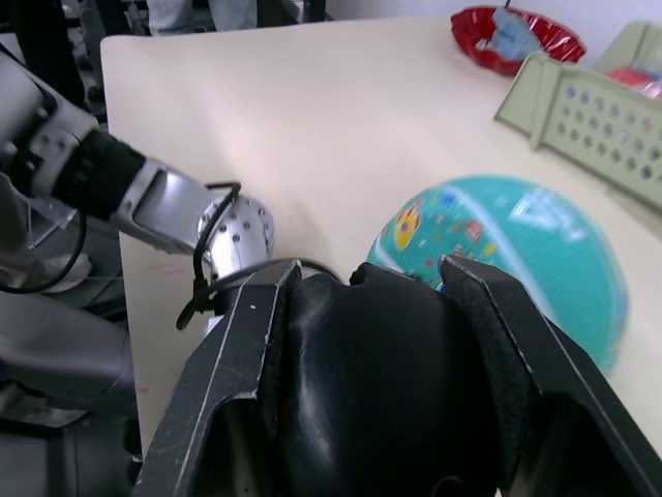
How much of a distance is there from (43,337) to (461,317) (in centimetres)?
51.3

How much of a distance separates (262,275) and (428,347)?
37 millimetres

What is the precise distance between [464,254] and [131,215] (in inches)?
9.19

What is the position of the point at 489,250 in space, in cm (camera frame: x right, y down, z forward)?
(9.0, 0.4, 22.5)

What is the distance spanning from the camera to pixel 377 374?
68mm

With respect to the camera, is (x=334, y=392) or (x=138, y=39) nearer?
(x=334, y=392)

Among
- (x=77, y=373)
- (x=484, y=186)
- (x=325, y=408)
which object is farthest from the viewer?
(x=77, y=373)

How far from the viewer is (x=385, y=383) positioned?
0.067 m

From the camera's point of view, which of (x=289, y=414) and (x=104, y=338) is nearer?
(x=289, y=414)

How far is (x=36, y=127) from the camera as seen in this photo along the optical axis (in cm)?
26.5

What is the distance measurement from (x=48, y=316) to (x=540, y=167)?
63.0 cm

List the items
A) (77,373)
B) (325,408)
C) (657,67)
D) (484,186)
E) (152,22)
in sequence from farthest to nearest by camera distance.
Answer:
(152,22)
(657,67)
(77,373)
(484,186)
(325,408)

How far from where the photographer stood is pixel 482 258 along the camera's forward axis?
22.6 centimetres

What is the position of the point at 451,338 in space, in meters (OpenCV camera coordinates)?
(0.022, 0.018, 0.074)

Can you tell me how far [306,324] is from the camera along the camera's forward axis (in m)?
0.075

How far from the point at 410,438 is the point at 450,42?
83.7cm

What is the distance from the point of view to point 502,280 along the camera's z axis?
0.250 ft

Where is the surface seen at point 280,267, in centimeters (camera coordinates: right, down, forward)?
(-1.1, 0.6, 9.1)

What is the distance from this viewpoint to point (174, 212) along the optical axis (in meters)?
0.306

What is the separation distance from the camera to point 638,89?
455 millimetres

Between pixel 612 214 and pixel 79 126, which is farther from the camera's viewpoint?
pixel 612 214

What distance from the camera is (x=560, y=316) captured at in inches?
8.35

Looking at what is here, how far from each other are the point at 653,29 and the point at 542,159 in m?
0.286
